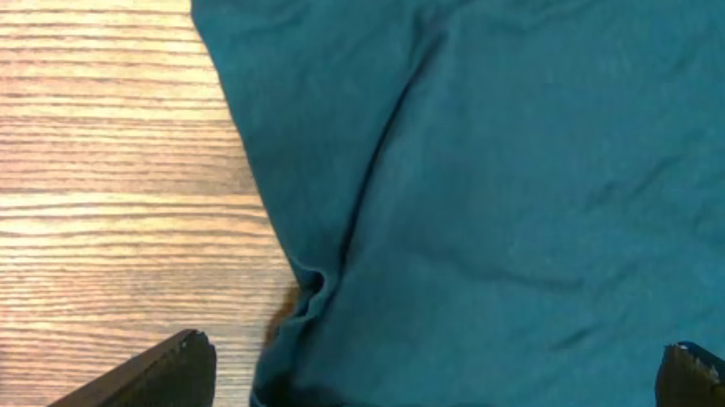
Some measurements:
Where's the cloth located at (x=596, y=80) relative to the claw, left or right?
right

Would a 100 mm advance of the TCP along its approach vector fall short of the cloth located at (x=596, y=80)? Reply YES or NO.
YES

